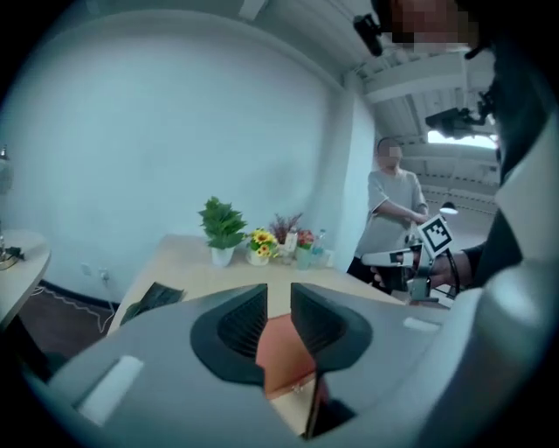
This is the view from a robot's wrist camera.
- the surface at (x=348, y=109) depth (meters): 1.028
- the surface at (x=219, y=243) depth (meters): 0.508
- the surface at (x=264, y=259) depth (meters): 0.653
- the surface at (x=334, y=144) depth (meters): 1.189
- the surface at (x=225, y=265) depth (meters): 0.567
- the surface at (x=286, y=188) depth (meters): 1.102
